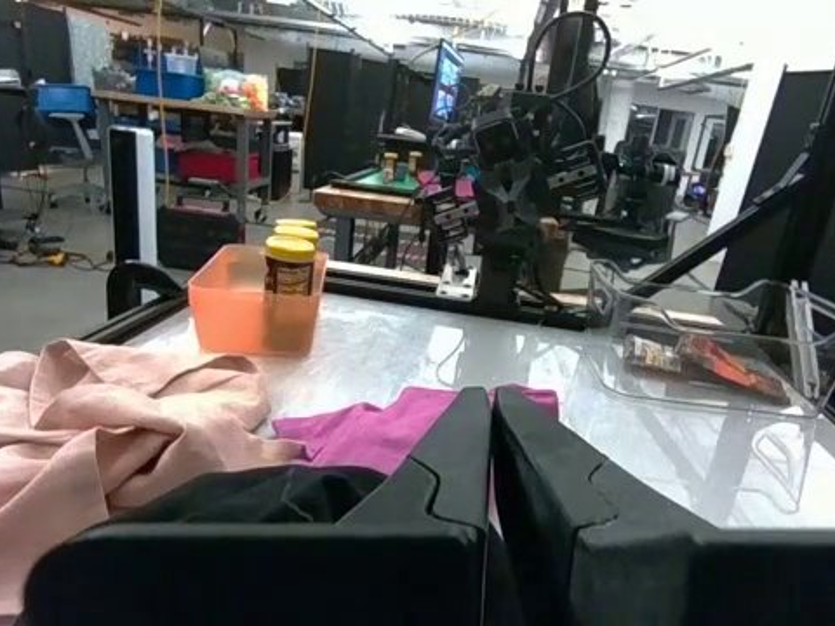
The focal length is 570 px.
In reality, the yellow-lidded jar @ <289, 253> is 43 mm wide.
